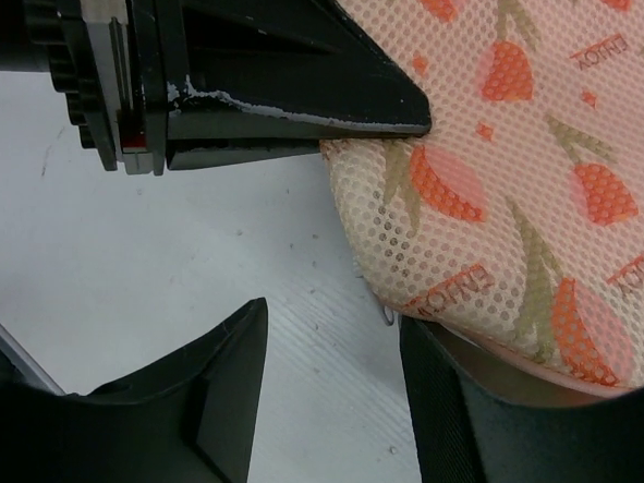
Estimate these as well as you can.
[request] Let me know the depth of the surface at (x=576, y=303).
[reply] 12.1 centimetres
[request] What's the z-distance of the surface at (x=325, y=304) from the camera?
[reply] 24.1 centimetres
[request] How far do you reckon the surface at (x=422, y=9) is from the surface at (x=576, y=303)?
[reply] 10.3 centimetres
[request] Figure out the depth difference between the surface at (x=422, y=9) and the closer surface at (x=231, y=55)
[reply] 3.0 centimetres
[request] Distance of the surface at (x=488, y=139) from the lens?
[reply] 13.6 centimetres
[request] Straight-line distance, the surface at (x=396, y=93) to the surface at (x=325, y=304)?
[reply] 14.0 centimetres
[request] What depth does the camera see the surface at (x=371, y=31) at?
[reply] 13.4 centimetres
